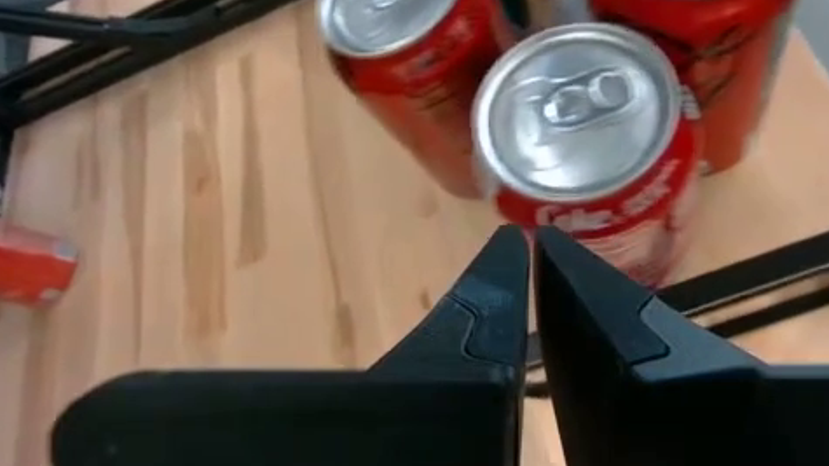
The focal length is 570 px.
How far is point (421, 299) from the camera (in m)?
0.43
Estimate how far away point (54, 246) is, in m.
0.52
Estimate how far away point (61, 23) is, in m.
0.57
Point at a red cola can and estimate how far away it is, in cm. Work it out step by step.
Position in the image: (409, 11)
Endpoints: (370, 109), (498, 11)
Size in the image = √((498 − 370)² + (109 − 11)²) = 161 px
True size ≈ 5.6 cm
Depth = focal length × true size ÷ size in the image = 570 × 5.6 ÷ 161 = 19.8 cm
